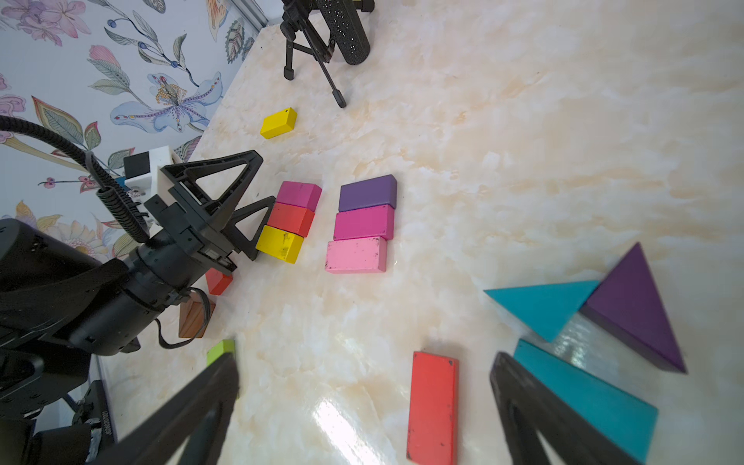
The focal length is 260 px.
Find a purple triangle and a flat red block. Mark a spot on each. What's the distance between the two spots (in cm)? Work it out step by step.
Purple triangle: at (636, 307), depth ~ 12.9 cm
Flat red block: at (433, 405), depth ~ 17.1 cm
Difference in the image plane ~ 11.6 cm
Depth difference = 17.1 - 12.9 = 4.2 cm
Total distance = sqrt(difference in the image plane**2 + depth difference**2) = sqrt(11.6**2 + 4.2**2) = 12.3 cm
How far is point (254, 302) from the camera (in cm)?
31.4
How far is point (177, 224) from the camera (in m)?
0.216
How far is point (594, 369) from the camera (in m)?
0.149
